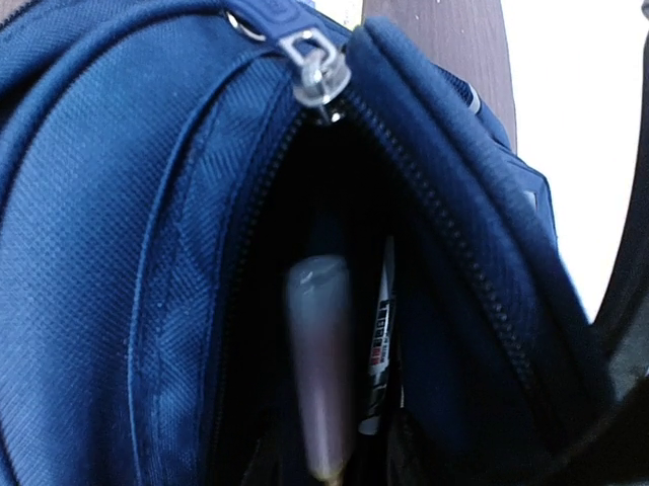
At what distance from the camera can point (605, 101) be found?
314 millimetres

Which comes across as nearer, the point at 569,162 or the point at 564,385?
the point at 564,385

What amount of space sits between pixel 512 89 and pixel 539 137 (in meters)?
0.074

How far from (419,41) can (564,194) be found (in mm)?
281

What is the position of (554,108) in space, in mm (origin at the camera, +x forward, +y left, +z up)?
(368, -300, 176)

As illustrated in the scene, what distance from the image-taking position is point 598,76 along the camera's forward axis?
0.314 metres

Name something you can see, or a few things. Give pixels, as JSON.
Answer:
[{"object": "pale blurred stick", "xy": [319, 375]}, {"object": "white printed barrel", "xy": [377, 344]}]

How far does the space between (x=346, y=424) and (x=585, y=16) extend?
543mm

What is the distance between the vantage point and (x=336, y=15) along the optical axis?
20.0 cm

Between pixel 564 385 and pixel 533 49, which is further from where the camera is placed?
pixel 533 49

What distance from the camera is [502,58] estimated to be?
36.8cm

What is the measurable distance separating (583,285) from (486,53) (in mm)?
321

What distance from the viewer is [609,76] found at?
11.95 inches

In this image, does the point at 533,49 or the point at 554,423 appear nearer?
the point at 554,423

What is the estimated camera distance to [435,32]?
276mm

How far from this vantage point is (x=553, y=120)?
0.372 m

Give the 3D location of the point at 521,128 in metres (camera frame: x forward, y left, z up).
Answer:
(0.407, -0.266, 0.156)

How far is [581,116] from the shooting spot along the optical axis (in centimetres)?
34.2
